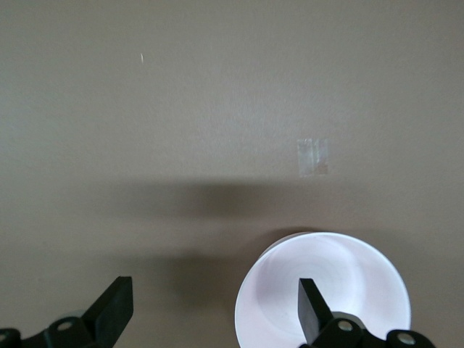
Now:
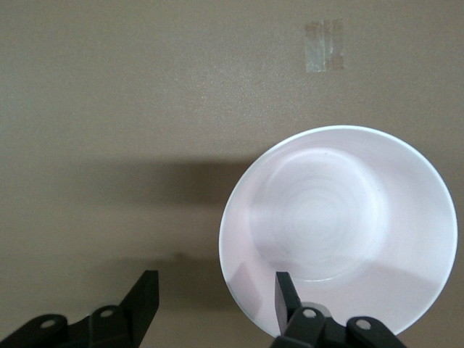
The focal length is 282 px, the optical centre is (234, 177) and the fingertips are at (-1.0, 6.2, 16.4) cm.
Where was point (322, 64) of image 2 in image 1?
[311, 170]
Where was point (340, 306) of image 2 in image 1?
out of view
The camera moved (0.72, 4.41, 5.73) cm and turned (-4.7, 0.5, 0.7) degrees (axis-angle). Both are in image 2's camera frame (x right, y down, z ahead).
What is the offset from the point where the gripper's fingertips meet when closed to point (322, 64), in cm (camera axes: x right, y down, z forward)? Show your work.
Match in image 1: (311, 170)
Lens distortion: small
Corrected for the turn = (311, 170) rotated by (4.7, -0.5, -0.7) degrees = (309, 146)
Shift in y = 146 - 64 = 82 px
Pixels from centre = 146 - 177 = -31 px
Depth = (focal length * move down - pixels from centre * move ahead) / shift = (282 * 4.41 - (-31) * 5.73) / 82 = (1243.62 - (-177.63)) / 82 = 1421.25 / 82 = 17.3 cm
Right of the camera = (x - centre x) * depth / focal length = (322 - 234) * 17.3 / 282 = 5.4 cm
Down from the camera = (y - centre y) * depth / focal length = (64 - 177) * 17.3 / 282 = -6.9 cm
From the fingertips = (right, down, depth) - fingertips = (5.4, -6.9, 17.3) - (-1.0, 6.2, 16.4) = (6.4, -13.1, 0.9) cm
Between the fingers? no
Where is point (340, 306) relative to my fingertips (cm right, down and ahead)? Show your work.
Match in image 1: out of view, so can't triangulate
Depth by eye ≈ 17.7 cm
Right of the camera = (x - centre x) * depth / focal length = (340 - 234) * 17.7 / 282 = 6.7 cm
Down from the camera = (y - centre y) * depth / focal length = (306 - 177) * 17.7 / 282 = 8.1 cm
From the fingertips = (right, down, depth) - fingertips = (6.7, 8.1, 17.7) - (-1.0, 6.2, 16.4) = (7.7, 1.9, 1.3) cm
Between the fingers? no
